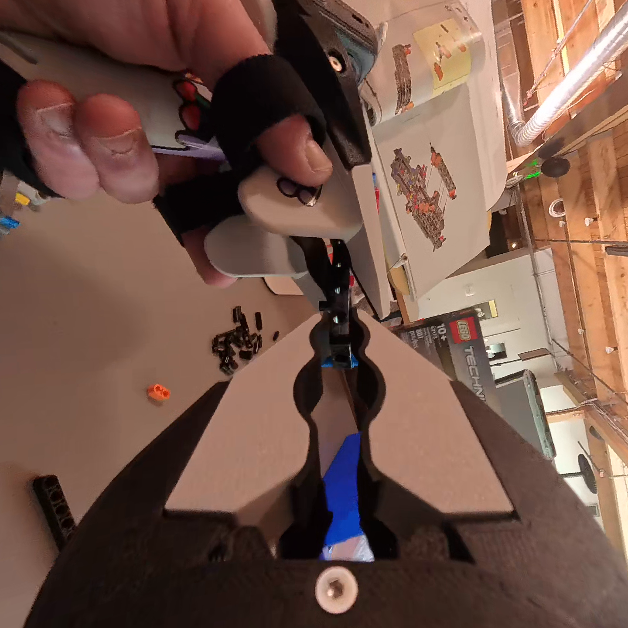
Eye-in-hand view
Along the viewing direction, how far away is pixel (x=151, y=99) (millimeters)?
Roughly 137 mm from the viewpoint.
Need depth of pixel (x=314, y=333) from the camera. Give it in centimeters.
Pixel (x=314, y=333) sits about 11.5 cm away.
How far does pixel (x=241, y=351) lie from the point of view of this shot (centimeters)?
I'd estimate 38.3 cm.
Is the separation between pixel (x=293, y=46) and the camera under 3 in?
no
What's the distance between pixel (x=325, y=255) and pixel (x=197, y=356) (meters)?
The distance is about 0.190 m.
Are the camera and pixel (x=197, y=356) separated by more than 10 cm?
yes
